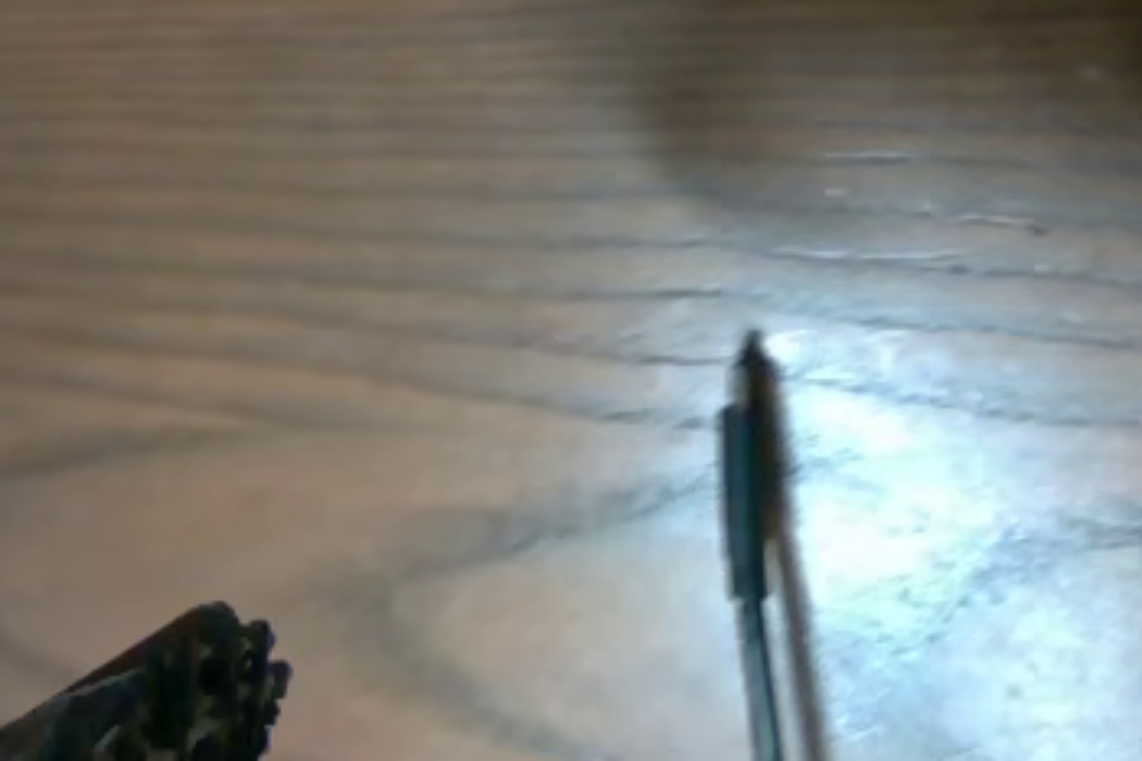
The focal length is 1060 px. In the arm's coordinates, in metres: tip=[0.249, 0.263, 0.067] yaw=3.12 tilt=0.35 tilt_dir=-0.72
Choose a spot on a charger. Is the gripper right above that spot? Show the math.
Charger: pixel (752, 452)
Going straight down, the gripper lands at: (841, 415)
Gap right in the image: about -0.013 m
Gap up in the image: about -0.006 m
Image right, in the arm's axes = (cos(yaw), sin(yaw)) = (cos(3.12), sin(3.12)) = (-1.000, 0.022)
Image up, in the arm's axes = (-sin(yaw), cos(yaw)) = (-0.022, -1.000)
Move = gap right * image right + gap up * image up = -0.013 * (-1.000, 0.022) + (-0.006) * (-0.022, -1.000) = (0.013, 0.006) m
Target = tip + move = (0.249, 0.263) + (0.013, 0.006) = (0.262, 0.269) m
Length of the move = sqrt(0.013^2 + 0.006^2) = 0.014 m
Lined up (within 0.02 m)? 0.014 < 0.02, so yes
